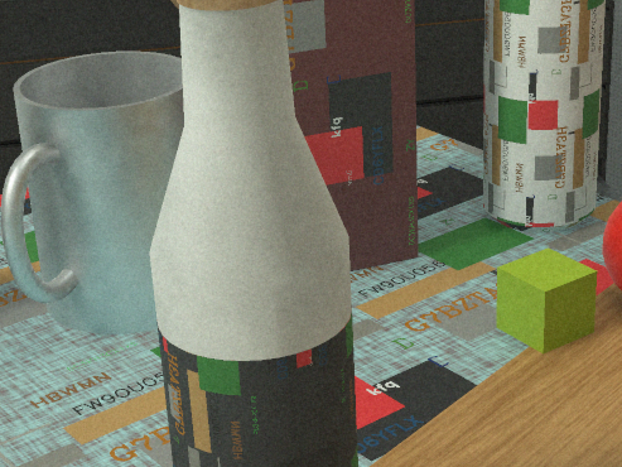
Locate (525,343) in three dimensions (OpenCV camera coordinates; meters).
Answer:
(0.098, 0.050, 0.623)

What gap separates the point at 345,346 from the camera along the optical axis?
0.411m

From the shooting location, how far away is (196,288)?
0.387 metres

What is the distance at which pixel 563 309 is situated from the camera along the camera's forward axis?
61.2 centimetres

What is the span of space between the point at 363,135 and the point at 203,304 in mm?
297

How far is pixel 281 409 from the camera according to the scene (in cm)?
40.1

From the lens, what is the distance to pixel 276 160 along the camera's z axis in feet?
1.257

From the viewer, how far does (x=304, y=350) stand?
397mm

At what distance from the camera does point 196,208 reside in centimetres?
38.5

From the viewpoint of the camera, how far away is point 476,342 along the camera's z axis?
629mm

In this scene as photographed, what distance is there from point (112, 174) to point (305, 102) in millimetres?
101

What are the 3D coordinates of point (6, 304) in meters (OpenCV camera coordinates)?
(-0.153, 0.036, 0.686)
